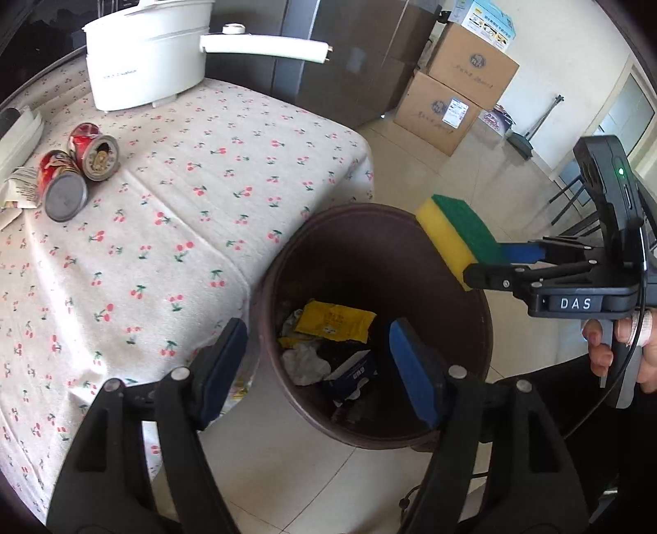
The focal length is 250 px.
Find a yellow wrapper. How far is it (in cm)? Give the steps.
Pixel: (331, 321)
Edges: (301, 315), (368, 329)
Size in pixels = sqrt((368 - 301)**2 + (329 - 315)**2) = 68 px
Physical size ~ 11.2 cm
Distance = focal length * physical size / size in pixels = 250 * 11.2 / 68 = 41.2 cm
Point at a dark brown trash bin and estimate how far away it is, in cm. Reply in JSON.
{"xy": [366, 256], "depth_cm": 35.3}
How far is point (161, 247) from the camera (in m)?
0.163
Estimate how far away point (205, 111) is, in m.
0.286
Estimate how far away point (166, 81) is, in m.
0.256
